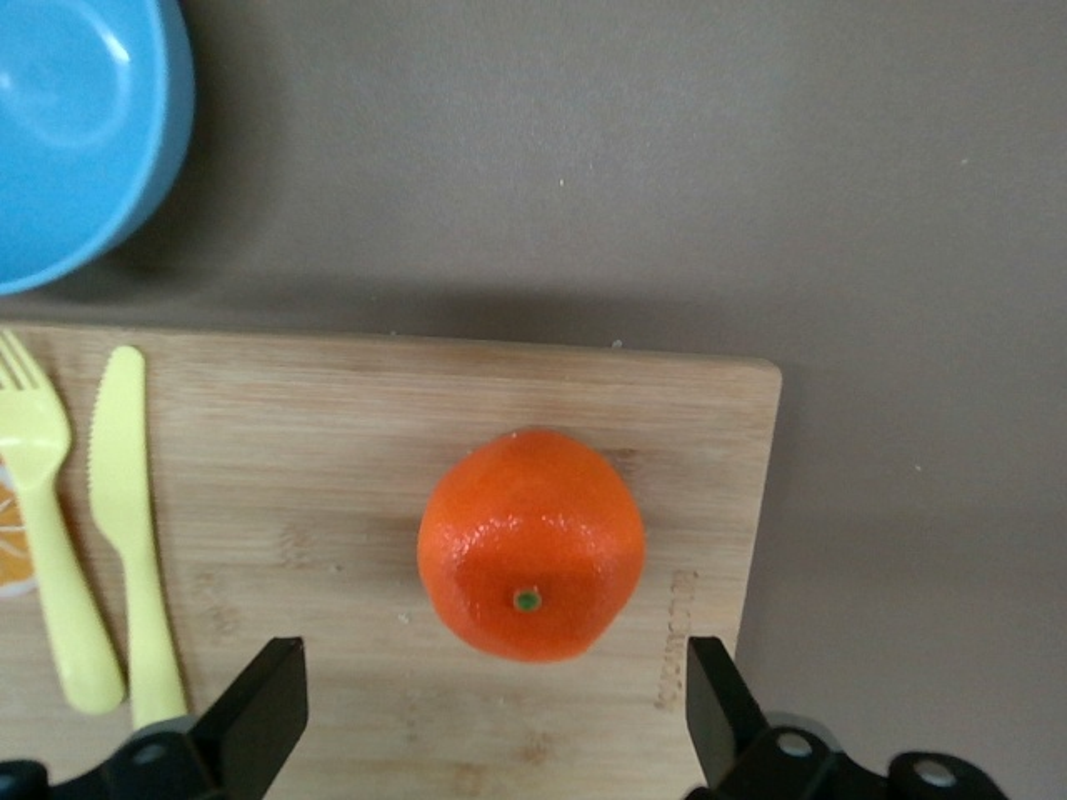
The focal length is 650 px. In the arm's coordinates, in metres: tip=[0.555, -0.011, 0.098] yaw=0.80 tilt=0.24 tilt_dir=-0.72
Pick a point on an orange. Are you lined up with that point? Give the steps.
Orange: pixel (530, 544)
Where the gripper would land: (502, 586)
Error right in the image ≈ 0.009 m
Error up in the image ≈ 0.013 m
Image right, in the arm's axes = (cos(yaw), sin(yaw)) = (cos(0.80), sin(0.80)) = (0.697, 0.717)
Image up, in the arm's axes = (-sin(yaw), cos(yaw)) = (-0.717, 0.697)
Move = error right × image right + error up × image up = 0.009 × (0.697, 0.717) + 0.013 × (-0.717, 0.697) = (-0.003, 0.016) m
Goal = tip + move = (0.555, -0.011) + (-0.003, 0.016) = (0.552, 0.005) m
Length of the move = √((-0.003)² + 0.016²) = 0.016 m
Lined up (within 0.02 m)? 0.016 < 0.02, so yes
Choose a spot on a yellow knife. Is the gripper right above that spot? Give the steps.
Yellow knife: pixel (132, 519)
Where the gripper would land: (502, 586)
Error right in the image ≈ -0.140 m
Error up in the image ≈ -0.002 m
Image right, in the arm's axes = (cos(yaw), sin(yaw)) = (cos(0.80), sin(0.80)) = (0.697, 0.717)
Image up, in the arm's axes = (-sin(yaw), cos(yaw)) = (-0.717, 0.697)
Move = error right × image right + error up × image up = -0.140 × (0.697, 0.717) + (-0.002) × (-0.717, 0.697) = (-0.096, -0.102) m
Goal = tip + move = (0.555, -0.011) + (-0.096, -0.102) = (0.459, -0.113) m
Length of the move = √((-0.096)² + (-0.102)²) = 0.140 m
Lined up (within 0.02 m)? 0.140 ≥ 0.02, so no
